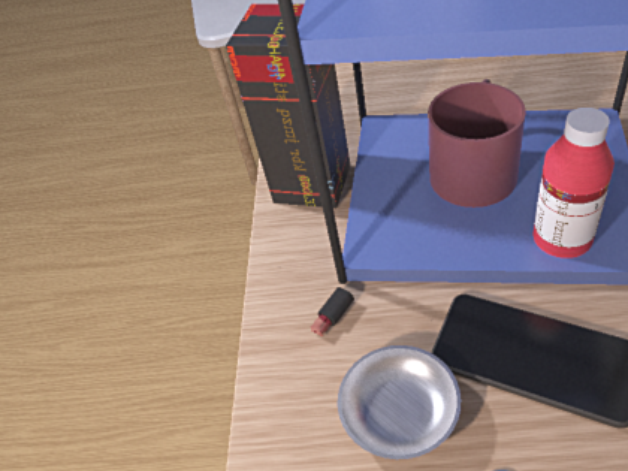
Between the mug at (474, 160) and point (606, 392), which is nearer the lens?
Point (606, 392)
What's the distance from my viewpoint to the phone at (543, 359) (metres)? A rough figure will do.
0.48 m
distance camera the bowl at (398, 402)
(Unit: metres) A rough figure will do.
0.48 m
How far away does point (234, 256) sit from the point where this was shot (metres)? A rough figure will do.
1.57 m
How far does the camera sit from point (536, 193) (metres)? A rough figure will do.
0.58 m
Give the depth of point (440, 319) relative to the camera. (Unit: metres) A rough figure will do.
0.53 m
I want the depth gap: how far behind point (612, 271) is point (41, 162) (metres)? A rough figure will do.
1.45 m
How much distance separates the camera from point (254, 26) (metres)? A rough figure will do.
0.53 m
